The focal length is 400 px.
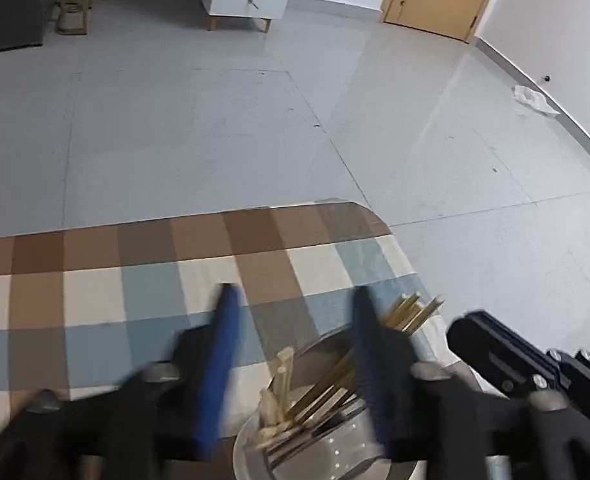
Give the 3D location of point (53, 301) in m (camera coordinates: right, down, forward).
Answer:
(-0.238, 0.066, 0.337)

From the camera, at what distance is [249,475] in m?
0.25

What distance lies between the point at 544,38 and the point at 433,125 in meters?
1.55

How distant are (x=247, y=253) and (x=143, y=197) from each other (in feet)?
1.81

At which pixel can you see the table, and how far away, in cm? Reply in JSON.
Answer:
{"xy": [49, 309], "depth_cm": 33.1}

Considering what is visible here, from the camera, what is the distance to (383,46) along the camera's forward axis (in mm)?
1924

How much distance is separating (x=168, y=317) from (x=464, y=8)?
2.92 m

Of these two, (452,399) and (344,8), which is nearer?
(452,399)

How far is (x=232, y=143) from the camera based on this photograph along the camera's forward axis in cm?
108.9

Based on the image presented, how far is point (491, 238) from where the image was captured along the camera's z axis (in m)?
1.14

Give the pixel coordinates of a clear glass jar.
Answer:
[326,477]

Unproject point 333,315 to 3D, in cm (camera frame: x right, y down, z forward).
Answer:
(4.2, 8.1, 42.1)

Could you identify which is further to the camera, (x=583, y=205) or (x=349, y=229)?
(x=583, y=205)

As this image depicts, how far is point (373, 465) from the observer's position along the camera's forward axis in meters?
0.24

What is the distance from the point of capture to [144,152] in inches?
38.50

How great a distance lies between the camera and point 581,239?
4.273ft

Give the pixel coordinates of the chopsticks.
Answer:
(326,389)

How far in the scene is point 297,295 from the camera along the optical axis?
0.42 m

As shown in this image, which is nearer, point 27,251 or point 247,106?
point 27,251

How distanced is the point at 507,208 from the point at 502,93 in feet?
3.93
